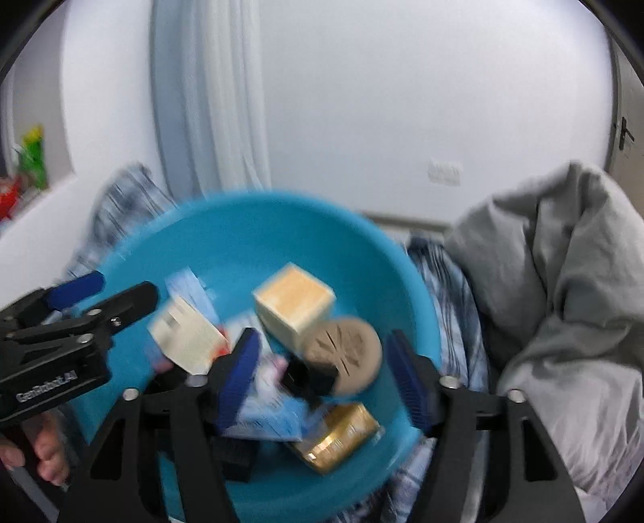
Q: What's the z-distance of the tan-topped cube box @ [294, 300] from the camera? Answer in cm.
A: 23.4 centimetres
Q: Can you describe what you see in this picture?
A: A robot gripper with dark jaws is poised over a round blue basin of assorted small items, with checked fabric around it, a rumpled grey cover to the right and a white wall and curtain behind.
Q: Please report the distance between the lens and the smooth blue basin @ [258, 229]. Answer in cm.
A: 30.4 centimetres
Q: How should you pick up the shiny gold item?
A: Close your jaws gently on its sides so the wrapping isn't crushed or torn.
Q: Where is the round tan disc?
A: In the blue basin, next to the pale block
